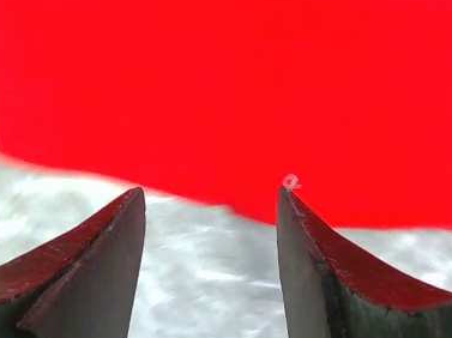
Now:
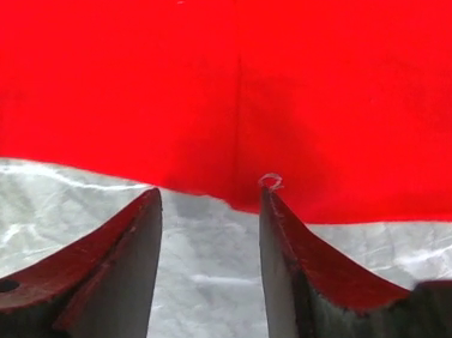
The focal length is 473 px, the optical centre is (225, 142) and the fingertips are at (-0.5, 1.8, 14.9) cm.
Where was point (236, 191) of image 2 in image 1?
[242, 202]
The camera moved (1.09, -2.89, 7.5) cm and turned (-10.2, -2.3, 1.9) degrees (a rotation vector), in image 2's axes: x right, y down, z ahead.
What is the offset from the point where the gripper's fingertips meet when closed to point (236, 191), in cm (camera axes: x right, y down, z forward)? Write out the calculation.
Same point in image 1: (242, 202)
Lens distortion: small
Without the rotation = (242, 202) rotated by (10.2, 2.3, -1.9) degrees = (262, 117)
Disparity in y = 117 - 191 = -74 px
Pixels from centre = 117 - 142 = -25 px
Depth = (focal length × move down - pixels from centre × move ahead) / disparity = (473 × (-2.89) - (-25) × 7.5) / (-74) = (-1366.97 - (-187.5)) / (-74) = -1179.47 / (-74) = 15.9 cm
Right of the camera = (x - centre x) × depth / focal length = (236 - 225) × 15.9 / 473 = 0.4 cm
Down from the camera = (y - centre y) × depth / focal length = (191 - 142) × 15.9 / 473 = 1.6 cm
Offset = (right, down, depth) - fingertips = (0.4, 1.6, 15.9) - (-0.5, 1.8, 14.9) = (0.9, -0.2, 1.0) cm
Is that point where the fingertips would close? maybe
